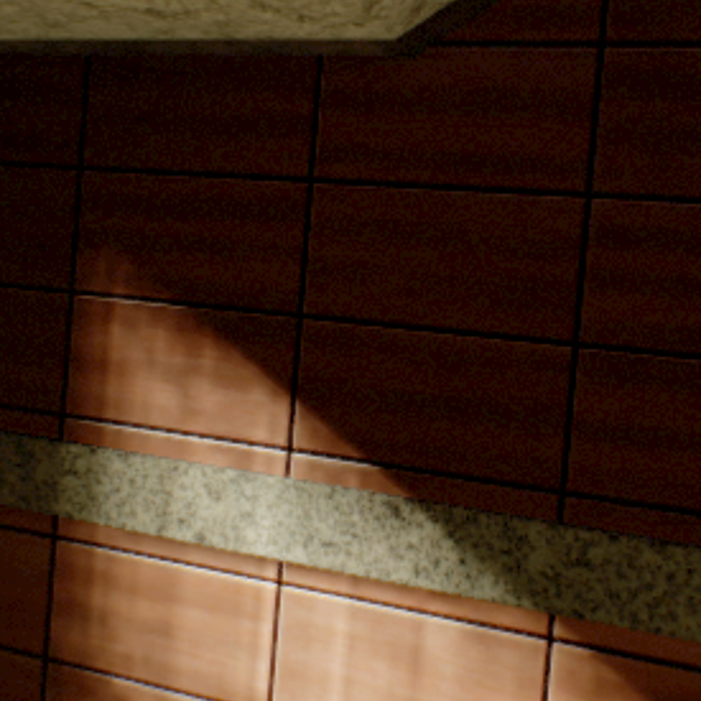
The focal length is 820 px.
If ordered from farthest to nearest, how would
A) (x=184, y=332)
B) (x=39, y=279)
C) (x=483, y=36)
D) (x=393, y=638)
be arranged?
(x=39, y=279) → (x=184, y=332) → (x=393, y=638) → (x=483, y=36)

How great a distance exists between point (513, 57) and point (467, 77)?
0.17 meters

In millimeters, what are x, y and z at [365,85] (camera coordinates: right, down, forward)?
(61, -967, 2874)

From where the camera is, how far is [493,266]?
2.77 meters

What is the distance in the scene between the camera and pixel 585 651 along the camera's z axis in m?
2.78

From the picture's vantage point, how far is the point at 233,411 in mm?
3162

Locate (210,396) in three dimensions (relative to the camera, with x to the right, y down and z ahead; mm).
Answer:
(-526, 159, 3191)

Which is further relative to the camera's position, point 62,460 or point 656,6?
point 62,460

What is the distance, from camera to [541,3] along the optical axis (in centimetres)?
264

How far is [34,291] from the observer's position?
11.3 feet

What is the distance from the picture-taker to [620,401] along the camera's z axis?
2663 millimetres

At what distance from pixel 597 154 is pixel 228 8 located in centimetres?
127

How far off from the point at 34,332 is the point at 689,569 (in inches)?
104

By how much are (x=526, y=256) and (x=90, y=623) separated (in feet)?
7.46

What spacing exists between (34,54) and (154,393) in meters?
1.48

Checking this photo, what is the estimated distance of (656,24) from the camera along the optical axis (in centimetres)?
252

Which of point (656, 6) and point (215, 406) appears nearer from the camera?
point (656, 6)

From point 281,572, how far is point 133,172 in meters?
1.64

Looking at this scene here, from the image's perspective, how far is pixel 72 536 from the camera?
11.3 feet

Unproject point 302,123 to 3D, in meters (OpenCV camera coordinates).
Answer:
(-0.17, -0.85, 2.97)

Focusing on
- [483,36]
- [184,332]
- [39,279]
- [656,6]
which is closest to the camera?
[656,6]

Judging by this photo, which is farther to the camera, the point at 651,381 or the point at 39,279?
the point at 39,279

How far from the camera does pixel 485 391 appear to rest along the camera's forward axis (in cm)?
282
